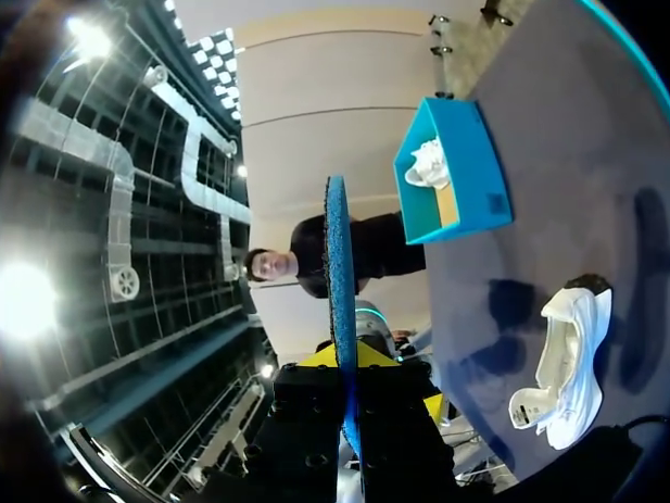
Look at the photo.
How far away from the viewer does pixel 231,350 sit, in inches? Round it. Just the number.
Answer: 214
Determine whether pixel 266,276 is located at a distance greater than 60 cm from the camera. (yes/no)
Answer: yes
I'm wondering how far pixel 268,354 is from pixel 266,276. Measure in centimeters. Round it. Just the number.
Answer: 588
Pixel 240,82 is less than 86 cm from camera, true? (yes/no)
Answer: no
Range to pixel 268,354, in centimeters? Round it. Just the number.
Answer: 605
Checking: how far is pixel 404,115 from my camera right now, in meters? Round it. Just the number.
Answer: 1.69
